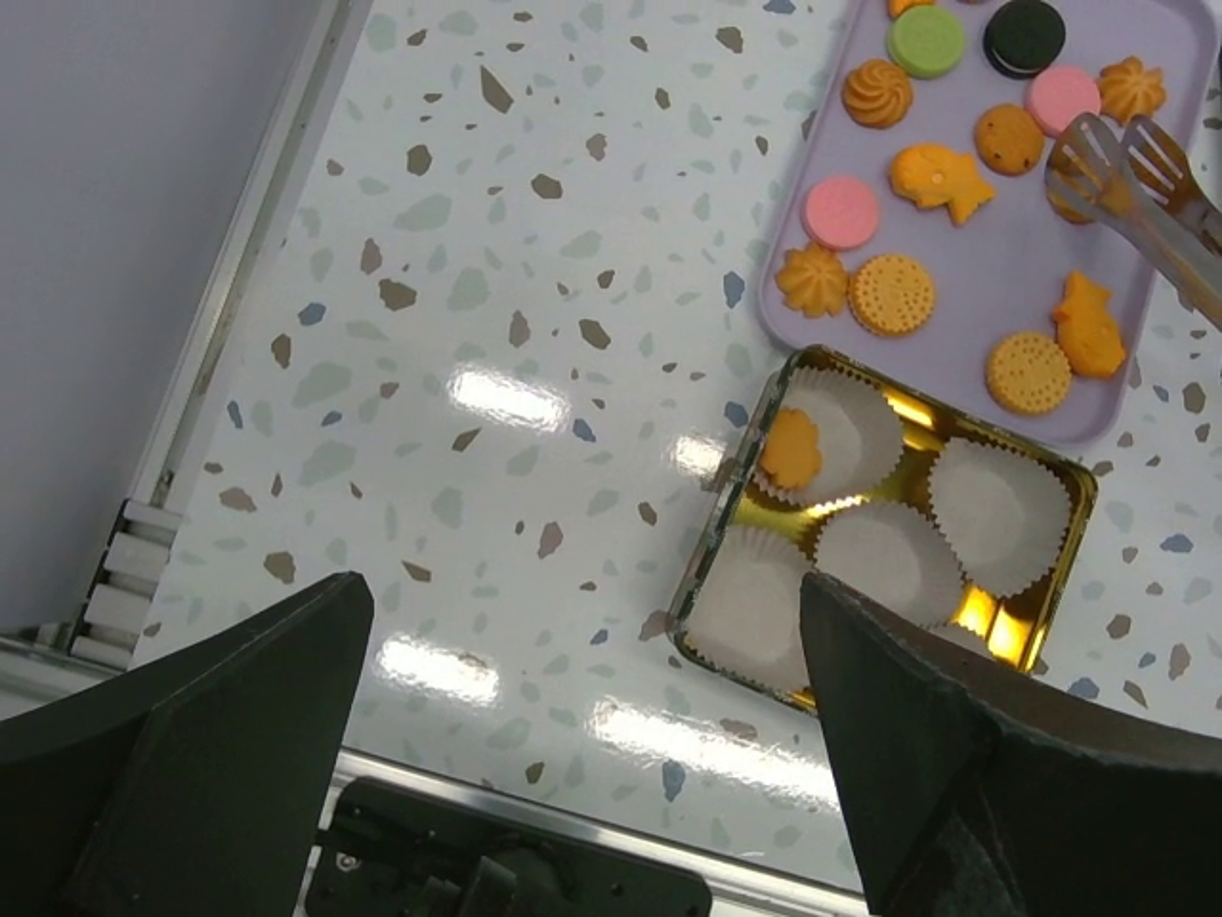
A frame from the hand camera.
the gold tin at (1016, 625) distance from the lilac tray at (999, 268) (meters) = 0.21
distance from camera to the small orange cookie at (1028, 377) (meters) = 0.42
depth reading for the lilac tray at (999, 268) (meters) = 0.44
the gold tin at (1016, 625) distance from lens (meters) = 0.38
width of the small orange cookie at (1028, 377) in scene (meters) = 0.05
